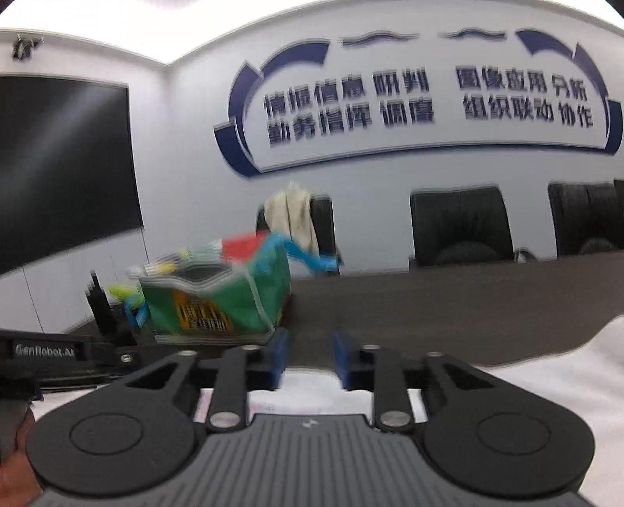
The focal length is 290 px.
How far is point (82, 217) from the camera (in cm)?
165.8
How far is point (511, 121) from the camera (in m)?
1.71
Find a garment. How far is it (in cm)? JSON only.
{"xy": [287, 210], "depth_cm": 163.4}
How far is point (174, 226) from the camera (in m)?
2.59
